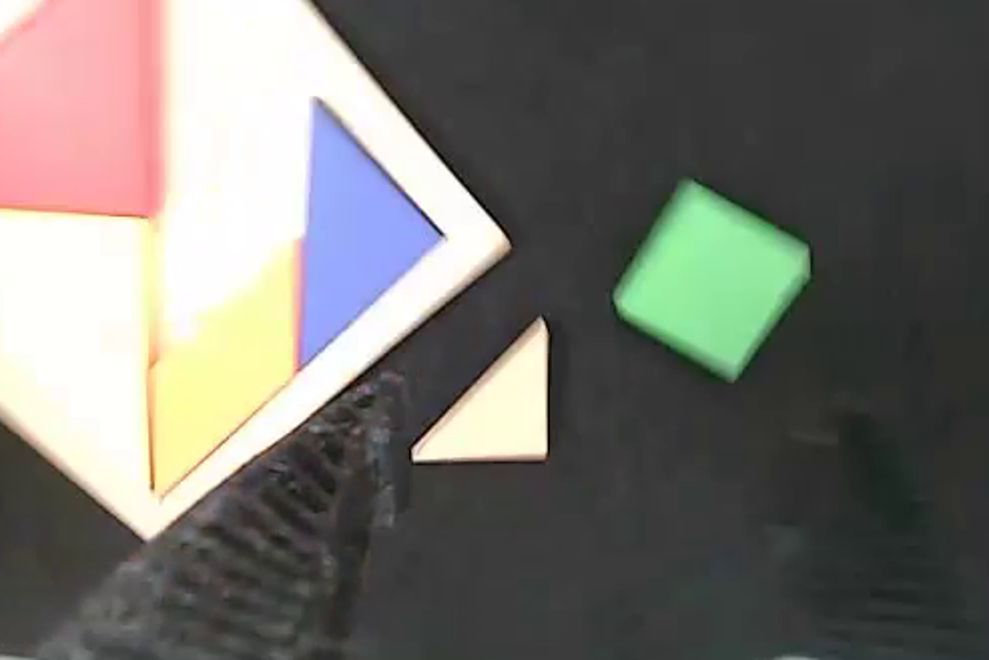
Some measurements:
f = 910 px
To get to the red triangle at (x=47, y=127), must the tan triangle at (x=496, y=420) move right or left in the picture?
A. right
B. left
B. left
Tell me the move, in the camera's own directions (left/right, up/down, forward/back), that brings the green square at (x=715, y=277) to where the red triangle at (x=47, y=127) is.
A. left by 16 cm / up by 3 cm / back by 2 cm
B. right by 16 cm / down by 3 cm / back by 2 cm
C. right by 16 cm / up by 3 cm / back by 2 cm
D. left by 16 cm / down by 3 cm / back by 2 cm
A. left by 16 cm / up by 3 cm / back by 2 cm
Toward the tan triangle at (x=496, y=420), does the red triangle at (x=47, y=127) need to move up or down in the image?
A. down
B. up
A. down
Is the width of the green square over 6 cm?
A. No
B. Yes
A. No
